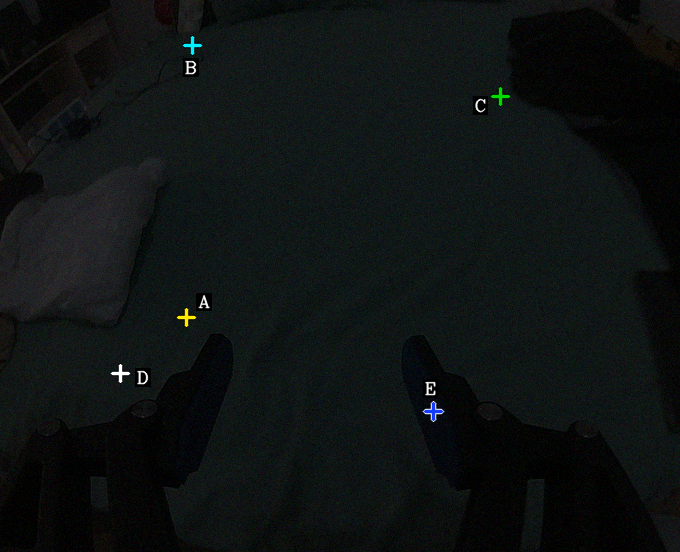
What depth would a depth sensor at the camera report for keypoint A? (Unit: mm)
292 mm
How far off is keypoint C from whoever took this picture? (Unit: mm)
442 mm
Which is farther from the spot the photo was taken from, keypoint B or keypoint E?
keypoint B
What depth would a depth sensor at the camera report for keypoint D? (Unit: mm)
264 mm
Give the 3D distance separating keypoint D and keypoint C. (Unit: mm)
605 mm
